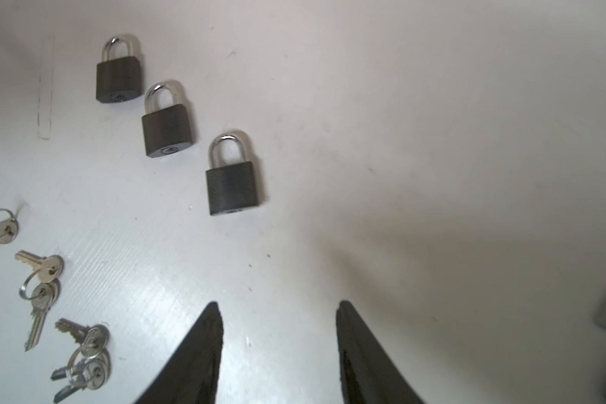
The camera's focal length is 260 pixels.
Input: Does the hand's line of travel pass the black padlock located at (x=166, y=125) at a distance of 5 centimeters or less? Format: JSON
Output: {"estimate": false}
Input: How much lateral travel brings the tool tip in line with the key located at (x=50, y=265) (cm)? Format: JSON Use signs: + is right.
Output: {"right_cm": -15.8}
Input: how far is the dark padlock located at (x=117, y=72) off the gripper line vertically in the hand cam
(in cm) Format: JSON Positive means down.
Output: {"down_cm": -6.0}
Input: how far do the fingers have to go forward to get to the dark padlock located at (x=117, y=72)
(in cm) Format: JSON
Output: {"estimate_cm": 14.5}
